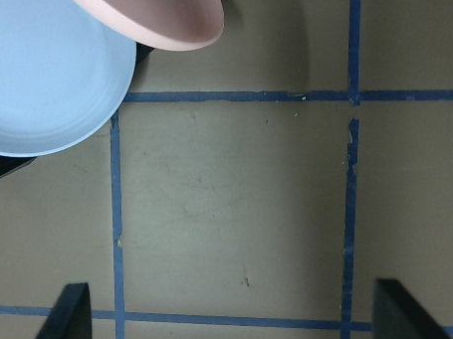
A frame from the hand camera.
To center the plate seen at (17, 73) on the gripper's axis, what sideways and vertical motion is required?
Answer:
Roughly 188 millimeters left and 77 millimeters up.
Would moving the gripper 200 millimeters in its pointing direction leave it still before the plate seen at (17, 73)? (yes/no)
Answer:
Yes
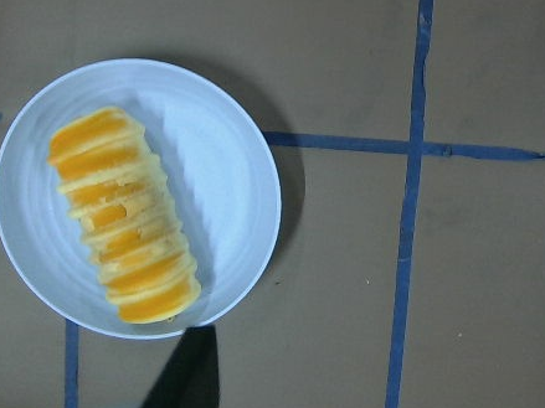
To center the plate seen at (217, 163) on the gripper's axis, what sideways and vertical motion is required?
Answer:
Roughly 106 millimeters left and 3 millimeters up.
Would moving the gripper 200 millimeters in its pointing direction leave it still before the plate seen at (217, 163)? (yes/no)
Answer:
Yes
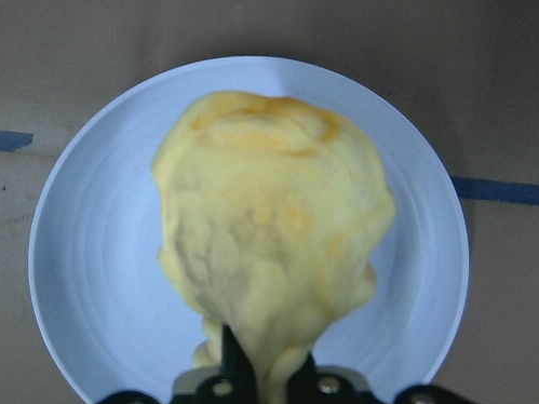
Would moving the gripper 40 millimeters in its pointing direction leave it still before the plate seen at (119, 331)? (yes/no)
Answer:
Yes
